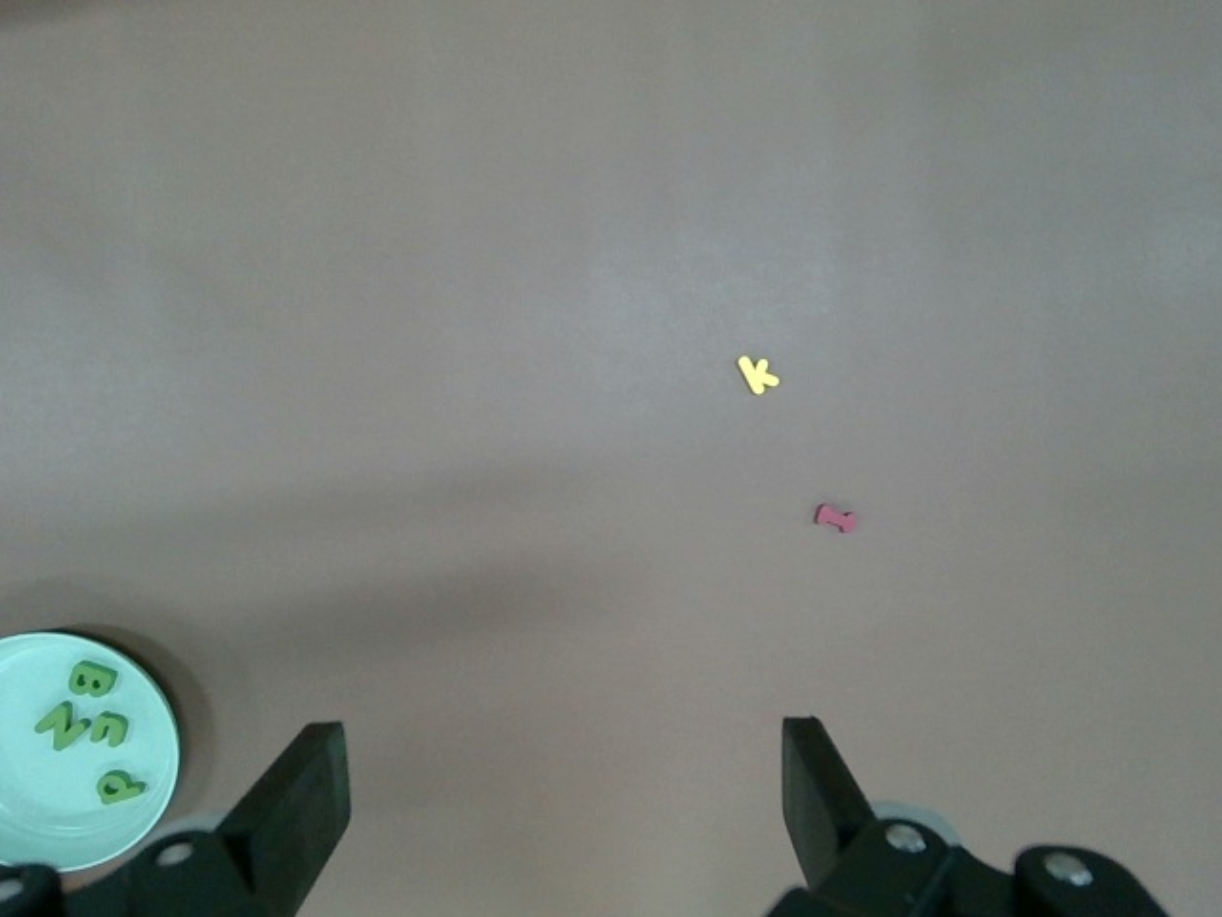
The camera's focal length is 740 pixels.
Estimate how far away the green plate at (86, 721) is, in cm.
60.9
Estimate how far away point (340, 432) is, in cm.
59.8
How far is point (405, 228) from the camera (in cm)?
58.4
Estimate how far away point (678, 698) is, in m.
0.64
